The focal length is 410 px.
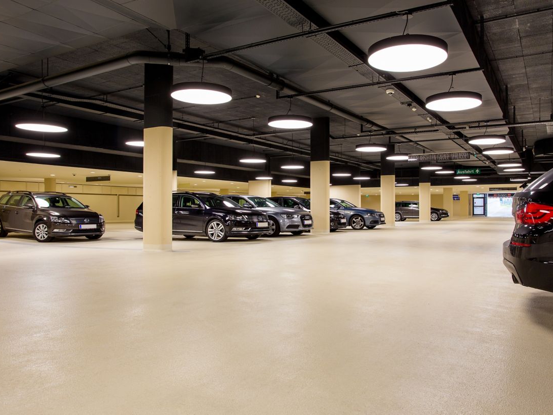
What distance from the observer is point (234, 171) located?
2660 cm

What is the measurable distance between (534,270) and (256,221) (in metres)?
8.80

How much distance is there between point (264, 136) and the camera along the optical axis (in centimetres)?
1925

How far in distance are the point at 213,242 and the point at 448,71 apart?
7404 millimetres

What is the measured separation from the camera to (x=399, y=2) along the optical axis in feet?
21.5

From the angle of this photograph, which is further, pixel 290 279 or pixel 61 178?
pixel 61 178

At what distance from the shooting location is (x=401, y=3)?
657cm

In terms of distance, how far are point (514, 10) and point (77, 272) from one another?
8.61m

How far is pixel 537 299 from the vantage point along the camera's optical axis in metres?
4.02

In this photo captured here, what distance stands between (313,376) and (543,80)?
40.1ft

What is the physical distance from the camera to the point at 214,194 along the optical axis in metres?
12.3

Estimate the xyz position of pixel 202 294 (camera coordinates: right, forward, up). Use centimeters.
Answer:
(-78, 438, -93)

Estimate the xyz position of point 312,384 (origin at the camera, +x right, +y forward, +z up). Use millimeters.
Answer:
(192, 2140, -932)

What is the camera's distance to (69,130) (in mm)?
16324

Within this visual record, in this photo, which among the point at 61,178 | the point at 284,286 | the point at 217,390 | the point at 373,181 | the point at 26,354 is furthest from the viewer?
the point at 373,181

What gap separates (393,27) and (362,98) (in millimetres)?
4822

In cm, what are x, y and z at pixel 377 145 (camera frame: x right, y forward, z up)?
(404, 1609, 248)

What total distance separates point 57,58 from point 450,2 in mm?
8726

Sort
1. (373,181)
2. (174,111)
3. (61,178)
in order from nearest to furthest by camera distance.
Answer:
(174,111)
(61,178)
(373,181)

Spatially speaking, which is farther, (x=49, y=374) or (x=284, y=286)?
(x=284, y=286)

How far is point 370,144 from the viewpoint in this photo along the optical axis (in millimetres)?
15950

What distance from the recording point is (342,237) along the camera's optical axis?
13.1 m

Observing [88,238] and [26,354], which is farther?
[88,238]
